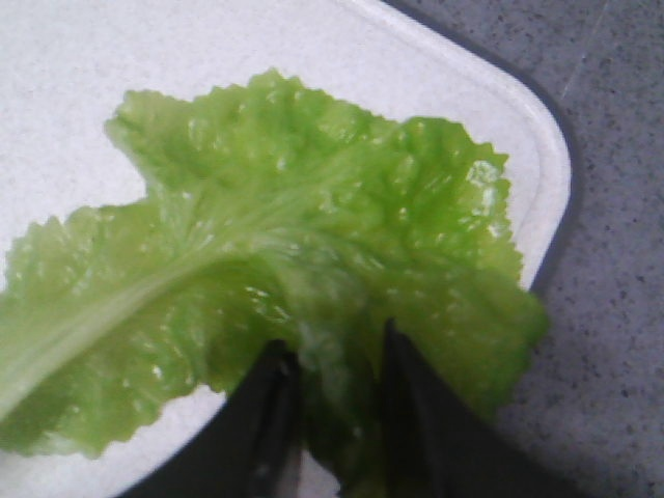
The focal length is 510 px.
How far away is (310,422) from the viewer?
10.4 cm

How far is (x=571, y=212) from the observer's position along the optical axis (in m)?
0.17

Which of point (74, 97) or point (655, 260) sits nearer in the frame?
point (74, 97)

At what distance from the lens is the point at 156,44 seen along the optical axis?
0.16m

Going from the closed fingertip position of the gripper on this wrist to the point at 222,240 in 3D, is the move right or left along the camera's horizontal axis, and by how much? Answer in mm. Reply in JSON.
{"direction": "left", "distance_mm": 28}

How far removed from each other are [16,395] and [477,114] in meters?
0.15

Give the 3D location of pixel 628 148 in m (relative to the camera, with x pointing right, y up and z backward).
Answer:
(0.109, 0.032, -0.188)

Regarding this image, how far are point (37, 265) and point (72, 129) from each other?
5.1 cm

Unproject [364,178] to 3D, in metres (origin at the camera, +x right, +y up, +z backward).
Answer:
(0.010, 0.015, -0.135)

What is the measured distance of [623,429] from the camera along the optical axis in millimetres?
153

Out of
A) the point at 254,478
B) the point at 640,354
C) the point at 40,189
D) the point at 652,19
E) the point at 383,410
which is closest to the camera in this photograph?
the point at 254,478

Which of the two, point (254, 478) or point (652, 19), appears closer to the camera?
point (254, 478)

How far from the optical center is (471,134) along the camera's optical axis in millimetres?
169

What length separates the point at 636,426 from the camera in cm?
15.4

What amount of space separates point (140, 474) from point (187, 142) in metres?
0.08

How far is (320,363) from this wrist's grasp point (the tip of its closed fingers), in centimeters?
1.4

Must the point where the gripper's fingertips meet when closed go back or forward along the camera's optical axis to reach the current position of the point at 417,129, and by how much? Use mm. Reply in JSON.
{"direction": "forward", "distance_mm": 28}

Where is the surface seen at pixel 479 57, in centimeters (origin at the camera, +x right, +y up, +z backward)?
(5.3, 6.3, -18.1)

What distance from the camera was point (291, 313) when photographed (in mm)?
114

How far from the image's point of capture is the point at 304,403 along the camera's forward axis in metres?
0.11

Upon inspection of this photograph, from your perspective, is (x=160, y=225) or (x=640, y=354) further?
(x=640, y=354)

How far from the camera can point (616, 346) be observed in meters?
0.16

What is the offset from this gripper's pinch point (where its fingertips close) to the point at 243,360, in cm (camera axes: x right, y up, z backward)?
(-2.3, 0.4, 0.0)

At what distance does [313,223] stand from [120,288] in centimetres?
4.7

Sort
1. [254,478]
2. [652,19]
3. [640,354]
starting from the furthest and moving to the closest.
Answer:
[652,19], [640,354], [254,478]

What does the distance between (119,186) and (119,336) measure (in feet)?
0.17

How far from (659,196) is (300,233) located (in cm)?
13.8
